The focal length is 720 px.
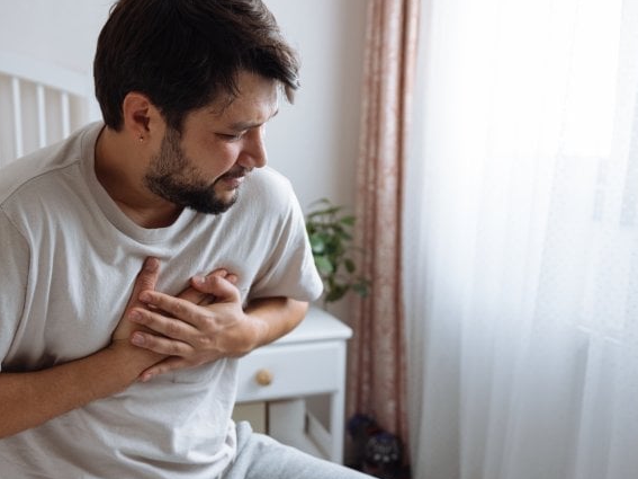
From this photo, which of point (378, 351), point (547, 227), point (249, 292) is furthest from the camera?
point (378, 351)

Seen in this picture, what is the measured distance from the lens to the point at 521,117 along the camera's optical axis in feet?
5.35

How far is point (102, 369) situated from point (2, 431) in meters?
0.14

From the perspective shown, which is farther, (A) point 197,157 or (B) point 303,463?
(B) point 303,463

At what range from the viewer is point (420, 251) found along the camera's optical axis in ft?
6.70

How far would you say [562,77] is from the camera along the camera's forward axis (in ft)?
4.92

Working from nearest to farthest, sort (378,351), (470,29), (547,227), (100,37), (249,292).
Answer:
1. (100,37)
2. (249,292)
3. (547,227)
4. (470,29)
5. (378,351)

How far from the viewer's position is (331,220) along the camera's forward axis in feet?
7.77

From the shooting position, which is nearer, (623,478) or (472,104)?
(623,478)

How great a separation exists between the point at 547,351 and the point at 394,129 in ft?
2.64

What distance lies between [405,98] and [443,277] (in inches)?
20.5

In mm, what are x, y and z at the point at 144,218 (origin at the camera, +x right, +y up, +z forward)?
(-246, 30, 1011)

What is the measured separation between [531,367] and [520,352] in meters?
0.05

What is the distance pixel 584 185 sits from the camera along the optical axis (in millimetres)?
1461

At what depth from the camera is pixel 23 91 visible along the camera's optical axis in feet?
6.52

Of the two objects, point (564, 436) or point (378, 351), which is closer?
point (564, 436)

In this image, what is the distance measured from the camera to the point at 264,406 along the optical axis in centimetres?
201

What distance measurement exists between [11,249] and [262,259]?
0.42 m

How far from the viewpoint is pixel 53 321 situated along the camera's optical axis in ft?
3.04

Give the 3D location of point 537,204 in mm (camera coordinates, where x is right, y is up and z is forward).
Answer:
(471, 75, 1585)

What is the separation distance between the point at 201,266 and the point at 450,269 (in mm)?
1033

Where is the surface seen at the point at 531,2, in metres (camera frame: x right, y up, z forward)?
(0.46, 0.51, 1.59)

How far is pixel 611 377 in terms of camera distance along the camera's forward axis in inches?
57.0
